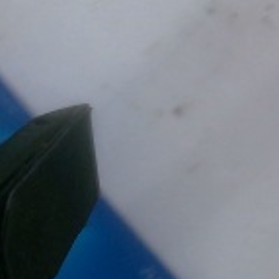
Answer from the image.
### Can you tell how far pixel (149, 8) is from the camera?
It's roughly 12.2 inches from the lens.

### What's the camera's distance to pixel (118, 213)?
12.4 inches, roughly.

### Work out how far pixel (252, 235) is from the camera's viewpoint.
11.2 inches.

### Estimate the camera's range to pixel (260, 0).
11.2 inches or so.

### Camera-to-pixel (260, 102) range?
I'd say 11.2 inches.

